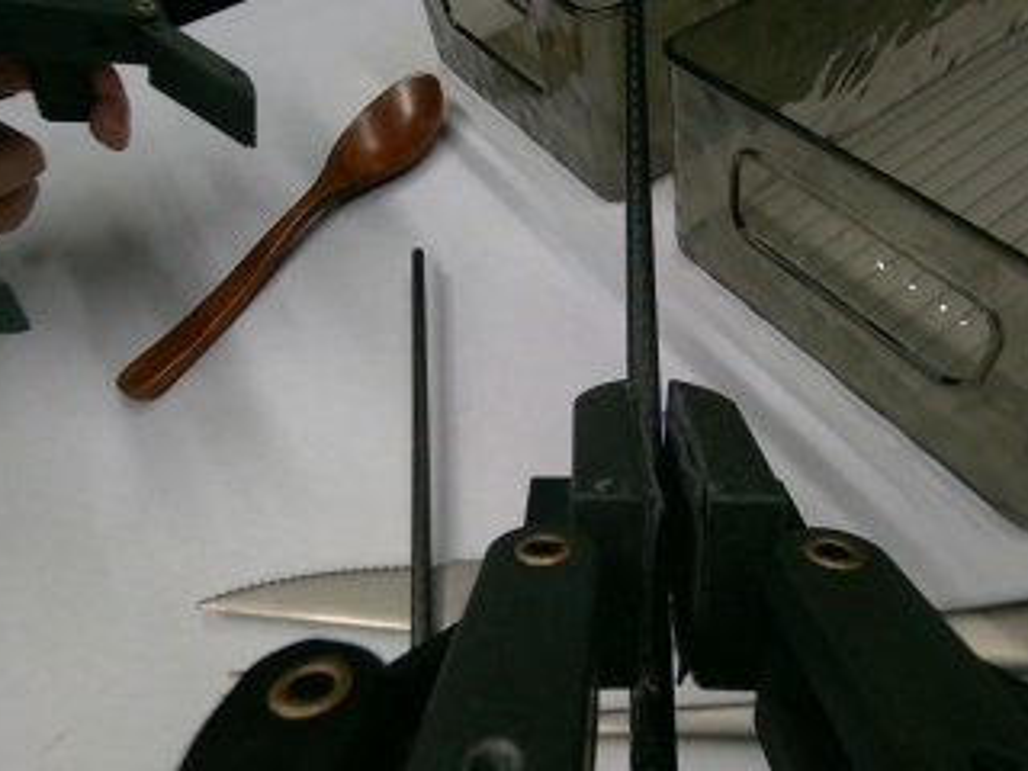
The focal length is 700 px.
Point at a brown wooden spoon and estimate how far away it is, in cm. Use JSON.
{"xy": [387, 136], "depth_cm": 29.8}
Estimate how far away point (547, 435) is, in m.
0.218
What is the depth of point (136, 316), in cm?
27.7
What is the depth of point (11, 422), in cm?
25.4
